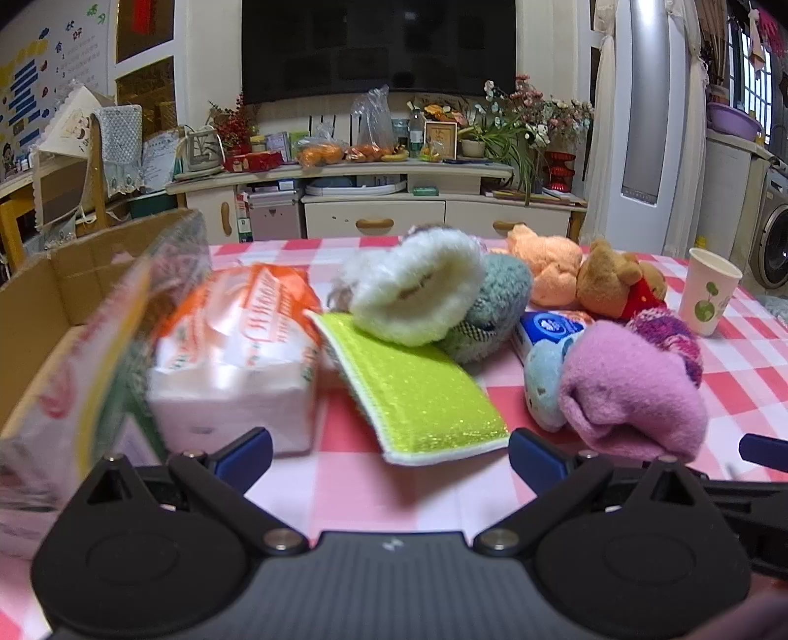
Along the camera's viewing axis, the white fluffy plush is 7.7 inches out.
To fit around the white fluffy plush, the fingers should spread 2.9 inches.
